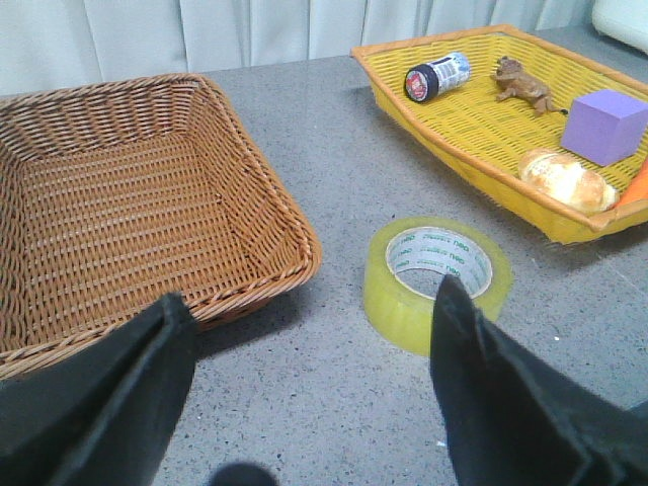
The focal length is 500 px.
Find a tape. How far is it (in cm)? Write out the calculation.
Pixel: (428, 247)
Endpoints: (366, 311), (495, 244)
Span in pixels = √((495 − 366)² + (311 − 244)²) = 145 px
Actual span ≈ 11.7 cm
Depth = focal length × actual span ÷ span in pixels = 500 × 11.7 ÷ 145 = 40.3 cm
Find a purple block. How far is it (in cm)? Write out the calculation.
Pixel: (609, 120)
Endpoints: (594, 161), (617, 92)
Span in pixels = √((617 − 594)² + (161 − 92)²) = 73 px
Actual span ≈ 8.0 cm
Depth = focal length × actual span ÷ span in pixels = 500 × 8.0 ÷ 73 = 54.8 cm
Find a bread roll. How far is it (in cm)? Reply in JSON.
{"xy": [557, 174], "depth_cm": 45.8}
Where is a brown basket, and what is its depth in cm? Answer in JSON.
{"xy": [140, 194], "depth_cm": 48.5}
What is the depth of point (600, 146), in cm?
55.5
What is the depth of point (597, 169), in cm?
56.0
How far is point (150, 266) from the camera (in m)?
0.41
